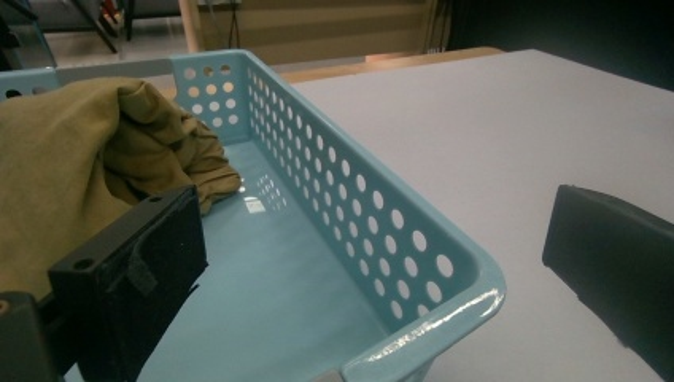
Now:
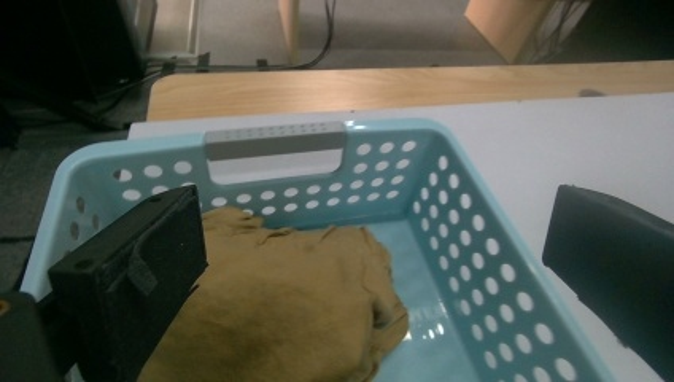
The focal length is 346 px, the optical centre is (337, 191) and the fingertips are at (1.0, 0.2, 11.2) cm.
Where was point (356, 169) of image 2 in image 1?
[191, 93]
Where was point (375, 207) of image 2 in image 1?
[224, 133]
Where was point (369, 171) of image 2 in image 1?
[203, 94]
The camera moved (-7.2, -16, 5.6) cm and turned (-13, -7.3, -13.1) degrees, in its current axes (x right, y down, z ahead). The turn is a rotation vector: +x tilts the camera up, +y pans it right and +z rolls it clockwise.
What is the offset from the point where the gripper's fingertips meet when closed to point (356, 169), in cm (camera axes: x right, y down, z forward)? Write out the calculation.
In image 1: (191, 93)
Lens distortion: small
Without the rotation = (191, 93) rotated by (13, 7.3, 13.1) degrees = (264, -21)
Parallax in y = -21 - 169 = -190 px
Pixels from centre = -21 - 191 = -212 px
Depth = (focal length * move down - pixels from centre * move ahead) / parallax = (346 * (-16) - (-212) * 5.6) / (-190) = (-5536 - (-1187.2)) / (-190) = -4348.8 / (-190) = 22.9 cm
Right of the camera = (x - centre x) * depth / focal length = (356 - 337) * 22.9 / 346 = 1.3 cm
Down from the camera = (y - centre y) * depth / focal length = (169 - 191) * 22.9 / 346 = -1.5 cm
From the fingertips = (right, down, depth) - fingertips = (1.3, -1.5, 22.9) - (1.0, 0.2, 11.2) = (0.3, -1.7, 11.7) cm
Between the fingers? no
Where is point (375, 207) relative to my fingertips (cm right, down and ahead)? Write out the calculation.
In image 1: (224, 133)
Lens distortion: small
Without the rotation = (224, 133) rotated by (13, 7.3, 13.1) degrees = (290, 31)
Parallax in y = 31 - 207 = -176 px
Pixels from centre = 31 - 191 = -160 px
Depth = (focal length * move down - pixels from centre * move ahead) / parallax = (346 * (-16) - (-160) * 5.6) / (-176) = (-5536 - (-896)) / (-176) = -4640 / (-176) = 26.4 cm
Right of the camera = (x - centre x) * depth / focal length = (375 - 337) * 26.4 / 346 = 2.9 cm
Down from the camera = (y - centre y) * depth / focal length = (207 - 191) * 26.4 / 346 = 1.2 cm
From the fingertips = (right, down, depth) - fingertips = (2.9, 1.2, 26.4) - (1.0, 0.2, 11.2) = (1.9, 1.0, 15.2) cm
Between the fingers? no
